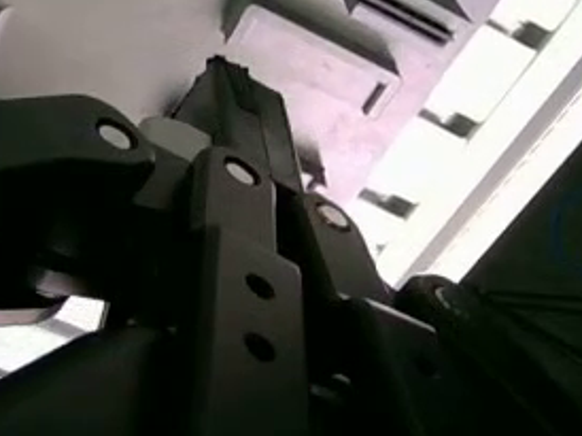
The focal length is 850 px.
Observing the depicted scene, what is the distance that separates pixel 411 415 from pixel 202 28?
20.7 centimetres

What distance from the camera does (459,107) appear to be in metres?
0.309

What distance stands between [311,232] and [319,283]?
0.013m

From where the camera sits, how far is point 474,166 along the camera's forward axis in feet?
1.063

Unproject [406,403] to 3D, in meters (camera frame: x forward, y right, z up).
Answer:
(0.091, 0.012, -0.019)

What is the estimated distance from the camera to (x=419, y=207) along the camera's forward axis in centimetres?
33.4

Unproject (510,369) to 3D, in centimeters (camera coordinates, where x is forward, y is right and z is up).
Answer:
(12.0, 2.9, -2.0)

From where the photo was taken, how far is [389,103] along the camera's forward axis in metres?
0.296

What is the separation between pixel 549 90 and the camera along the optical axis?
30.8 centimetres

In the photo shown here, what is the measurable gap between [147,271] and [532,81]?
0.730 feet

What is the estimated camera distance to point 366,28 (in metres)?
0.279

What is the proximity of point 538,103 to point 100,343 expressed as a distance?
0.832ft

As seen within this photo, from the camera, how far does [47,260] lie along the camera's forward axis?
117mm

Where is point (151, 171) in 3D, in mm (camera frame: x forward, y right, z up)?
(124, -21, 7)

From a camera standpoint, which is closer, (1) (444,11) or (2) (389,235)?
(1) (444,11)

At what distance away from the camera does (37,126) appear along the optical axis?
0.109 meters

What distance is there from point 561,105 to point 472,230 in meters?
0.059

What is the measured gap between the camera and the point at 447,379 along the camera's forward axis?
3.88 inches

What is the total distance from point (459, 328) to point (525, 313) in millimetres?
1271
